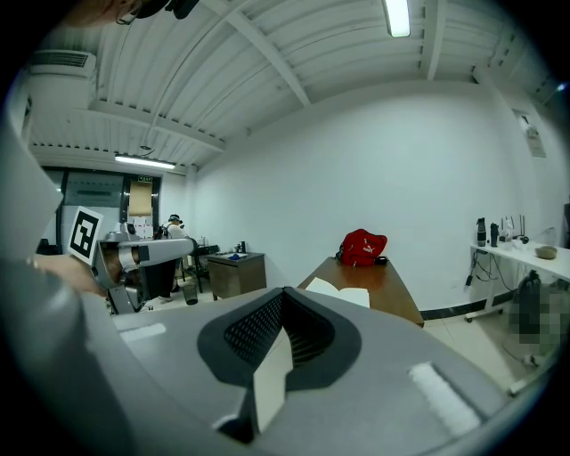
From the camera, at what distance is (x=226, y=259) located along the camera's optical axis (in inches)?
63.03

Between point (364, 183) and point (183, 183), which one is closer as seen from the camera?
point (364, 183)

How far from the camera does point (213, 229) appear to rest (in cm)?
254.7

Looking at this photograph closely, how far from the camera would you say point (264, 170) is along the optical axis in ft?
6.048

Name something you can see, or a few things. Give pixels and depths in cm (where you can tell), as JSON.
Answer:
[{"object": "open notebook", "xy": [342, 294]}, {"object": "table", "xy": [378, 283], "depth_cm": 64.3}]

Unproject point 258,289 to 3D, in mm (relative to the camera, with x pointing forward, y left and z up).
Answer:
(1743, 377, -882)

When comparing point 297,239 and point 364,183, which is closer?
point 364,183

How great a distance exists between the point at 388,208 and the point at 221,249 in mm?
2644

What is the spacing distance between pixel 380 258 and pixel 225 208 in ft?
7.801

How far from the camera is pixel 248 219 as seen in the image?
201.3 cm

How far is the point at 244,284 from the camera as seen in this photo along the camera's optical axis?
155.1 cm

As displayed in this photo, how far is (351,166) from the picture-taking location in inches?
49.44

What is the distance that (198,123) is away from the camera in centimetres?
171.0

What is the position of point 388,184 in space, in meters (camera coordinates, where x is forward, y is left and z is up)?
(1.081, -0.984, 0.388)

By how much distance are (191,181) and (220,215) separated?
160.3 cm

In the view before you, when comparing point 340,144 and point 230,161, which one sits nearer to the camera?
point 340,144

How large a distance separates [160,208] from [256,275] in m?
3.013

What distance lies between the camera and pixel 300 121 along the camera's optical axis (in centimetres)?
153.3
